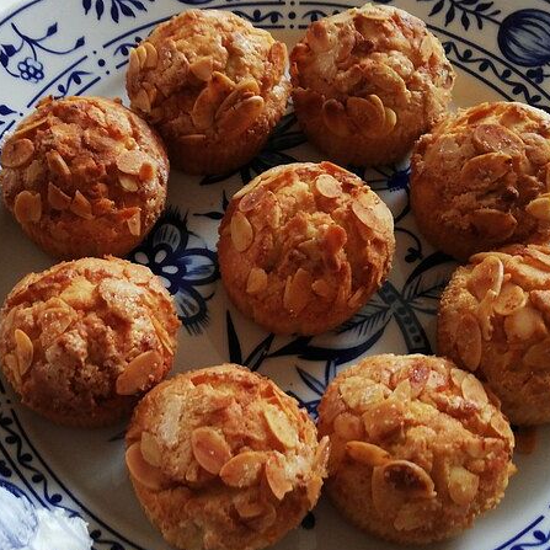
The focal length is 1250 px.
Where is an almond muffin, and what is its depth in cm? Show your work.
Location: (224, 462)
Edges: (135, 415), (313, 506)
Size in pixels = √((313 − 135)² + (506 − 415)²) = 200 px
True size ≈ 7.1 cm
Depth = focal length × true size ÷ size in pixels = 1250 × 7.1 ÷ 200 = 44.4 cm
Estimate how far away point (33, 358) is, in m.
0.465
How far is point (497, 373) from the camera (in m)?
0.477
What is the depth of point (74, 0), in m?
0.558
